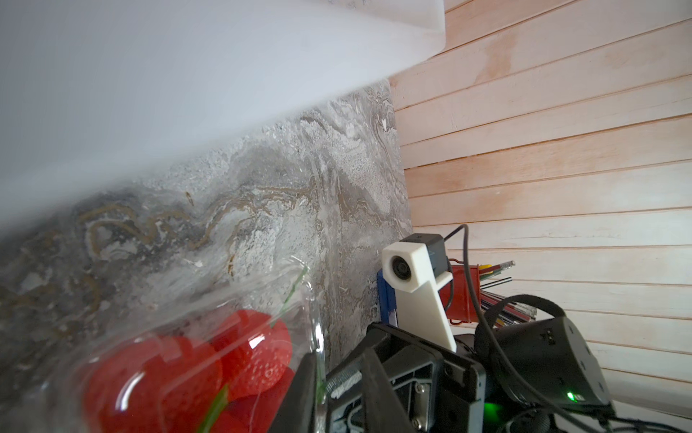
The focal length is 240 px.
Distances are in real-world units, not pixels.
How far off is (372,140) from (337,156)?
0.343ft

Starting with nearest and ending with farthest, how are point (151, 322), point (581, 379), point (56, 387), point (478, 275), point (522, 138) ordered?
point (56, 387) < point (151, 322) < point (581, 379) < point (478, 275) < point (522, 138)

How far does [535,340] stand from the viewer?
0.168 meters

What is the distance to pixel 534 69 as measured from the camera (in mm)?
397

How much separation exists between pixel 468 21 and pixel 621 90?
249 mm

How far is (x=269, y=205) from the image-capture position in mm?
166

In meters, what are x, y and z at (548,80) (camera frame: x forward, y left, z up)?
(0.395, -0.340, 0.216)

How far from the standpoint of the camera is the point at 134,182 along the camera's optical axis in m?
0.102

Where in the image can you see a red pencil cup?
(462,296)

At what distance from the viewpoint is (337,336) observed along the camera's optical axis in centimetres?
22.9

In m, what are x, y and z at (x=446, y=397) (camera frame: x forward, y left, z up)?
(0.167, -0.073, -0.113)

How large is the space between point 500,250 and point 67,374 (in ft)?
2.072

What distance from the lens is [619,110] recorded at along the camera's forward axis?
375mm

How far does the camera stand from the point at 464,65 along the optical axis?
0.433m

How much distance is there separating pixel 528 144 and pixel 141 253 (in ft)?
1.844

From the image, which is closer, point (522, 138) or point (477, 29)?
point (477, 29)

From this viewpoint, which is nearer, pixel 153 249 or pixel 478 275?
pixel 153 249

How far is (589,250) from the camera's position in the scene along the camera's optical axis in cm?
46.1
